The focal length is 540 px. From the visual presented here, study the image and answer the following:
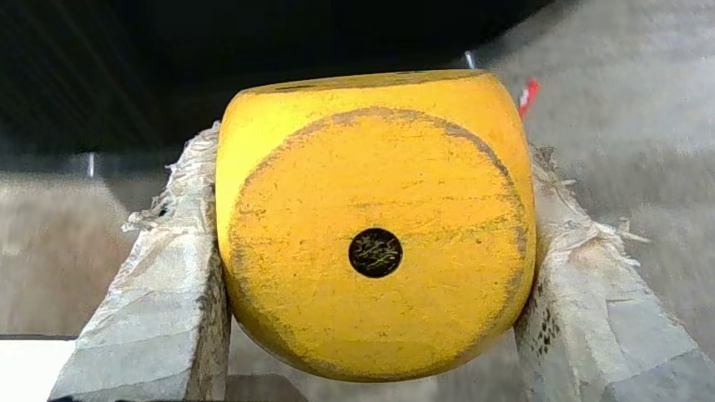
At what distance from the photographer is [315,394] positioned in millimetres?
637

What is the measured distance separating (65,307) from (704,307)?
788 mm

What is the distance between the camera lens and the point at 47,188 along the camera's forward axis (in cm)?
73.9

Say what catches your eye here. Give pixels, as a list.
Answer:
- yellow die (375, 227)

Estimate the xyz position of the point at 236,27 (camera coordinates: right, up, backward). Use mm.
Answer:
(-77, 109, -331)

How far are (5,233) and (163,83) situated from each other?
55.3cm

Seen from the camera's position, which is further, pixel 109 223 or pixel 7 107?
pixel 109 223

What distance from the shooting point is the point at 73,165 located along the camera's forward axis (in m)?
0.295

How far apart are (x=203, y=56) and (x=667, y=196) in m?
0.640

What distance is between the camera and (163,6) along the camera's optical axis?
1.116 ft

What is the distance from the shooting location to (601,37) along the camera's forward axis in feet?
2.680

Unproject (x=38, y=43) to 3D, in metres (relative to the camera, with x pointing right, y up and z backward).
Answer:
(-0.207, 0.102, -0.329)

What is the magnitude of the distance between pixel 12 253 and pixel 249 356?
0.357 metres

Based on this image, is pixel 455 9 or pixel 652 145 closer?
pixel 455 9

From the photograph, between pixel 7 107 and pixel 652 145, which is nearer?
pixel 7 107

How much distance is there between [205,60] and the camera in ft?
1.055

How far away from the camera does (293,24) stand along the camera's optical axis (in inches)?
13.03

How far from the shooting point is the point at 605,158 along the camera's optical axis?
741 mm
